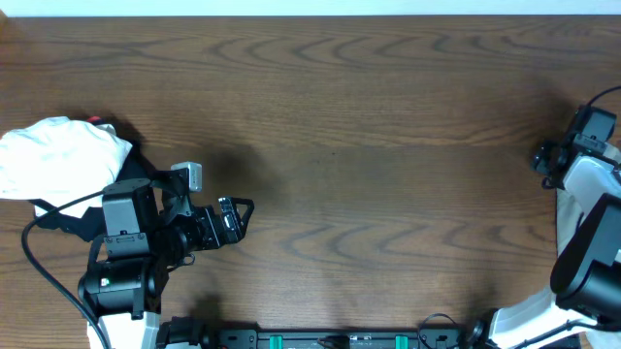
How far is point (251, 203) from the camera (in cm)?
69.5
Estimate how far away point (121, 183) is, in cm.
56.1
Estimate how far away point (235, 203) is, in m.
0.64
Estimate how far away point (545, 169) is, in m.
0.85
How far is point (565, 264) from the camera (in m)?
0.51
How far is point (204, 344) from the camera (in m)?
0.70
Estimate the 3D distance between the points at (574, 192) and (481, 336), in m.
0.27
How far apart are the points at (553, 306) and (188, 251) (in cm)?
47.0
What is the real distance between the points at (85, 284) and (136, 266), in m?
0.06
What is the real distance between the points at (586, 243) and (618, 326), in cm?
10.0
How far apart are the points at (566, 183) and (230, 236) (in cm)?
49.9
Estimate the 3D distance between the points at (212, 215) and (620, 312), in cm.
49.9
